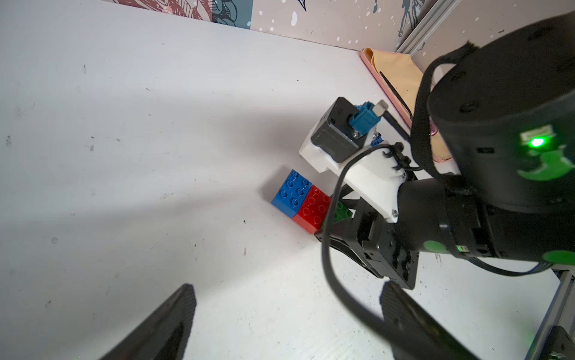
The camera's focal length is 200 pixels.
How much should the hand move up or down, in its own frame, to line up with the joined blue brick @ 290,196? Move the gripper 53 millimetres down.
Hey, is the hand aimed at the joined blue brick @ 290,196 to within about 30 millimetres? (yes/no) No
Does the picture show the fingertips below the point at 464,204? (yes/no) Yes.
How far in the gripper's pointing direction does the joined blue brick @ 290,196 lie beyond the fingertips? 161 millimetres in the pointing direction.
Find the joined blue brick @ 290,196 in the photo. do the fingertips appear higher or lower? The fingertips are lower in the photo.
